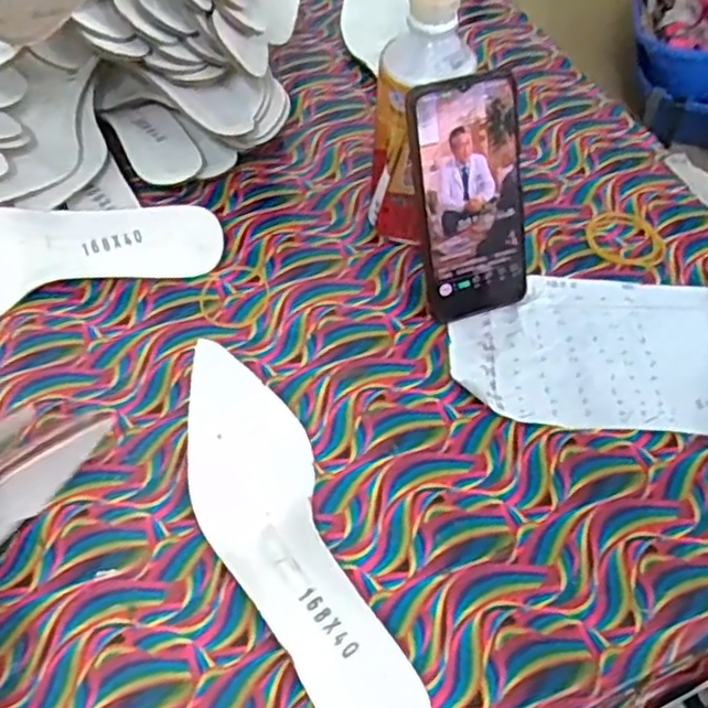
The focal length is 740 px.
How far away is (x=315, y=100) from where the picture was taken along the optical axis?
70.6 centimetres

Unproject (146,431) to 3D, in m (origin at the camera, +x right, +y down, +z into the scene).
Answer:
(-0.136, 0.051, 0.484)

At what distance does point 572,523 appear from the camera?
456mm

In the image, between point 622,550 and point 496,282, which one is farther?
point 496,282

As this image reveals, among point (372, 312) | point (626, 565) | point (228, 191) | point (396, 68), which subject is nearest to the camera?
point (626, 565)

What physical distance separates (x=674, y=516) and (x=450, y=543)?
142mm

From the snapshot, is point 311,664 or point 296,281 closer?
point 311,664

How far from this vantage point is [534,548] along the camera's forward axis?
17.55 inches

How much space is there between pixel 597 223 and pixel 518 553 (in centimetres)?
30.0

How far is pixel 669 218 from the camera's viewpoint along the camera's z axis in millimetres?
621

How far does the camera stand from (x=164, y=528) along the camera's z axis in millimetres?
446

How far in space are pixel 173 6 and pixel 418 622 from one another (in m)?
0.438

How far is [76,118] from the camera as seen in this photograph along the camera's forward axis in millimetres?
617

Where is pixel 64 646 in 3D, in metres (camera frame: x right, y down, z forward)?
(-0.159, 0.160, 0.405)

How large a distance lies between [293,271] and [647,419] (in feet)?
0.910

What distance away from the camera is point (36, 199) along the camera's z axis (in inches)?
22.47

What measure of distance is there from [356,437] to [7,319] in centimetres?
27.1

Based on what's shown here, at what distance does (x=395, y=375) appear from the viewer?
51.6cm

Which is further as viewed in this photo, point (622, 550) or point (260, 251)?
point (260, 251)

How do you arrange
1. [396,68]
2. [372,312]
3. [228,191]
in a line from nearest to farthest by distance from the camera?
1. [396,68]
2. [372,312]
3. [228,191]

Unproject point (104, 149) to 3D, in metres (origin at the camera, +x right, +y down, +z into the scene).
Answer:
(-0.208, -0.171, 0.616)

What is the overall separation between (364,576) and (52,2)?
0.422m

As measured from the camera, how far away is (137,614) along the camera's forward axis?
0.416 meters
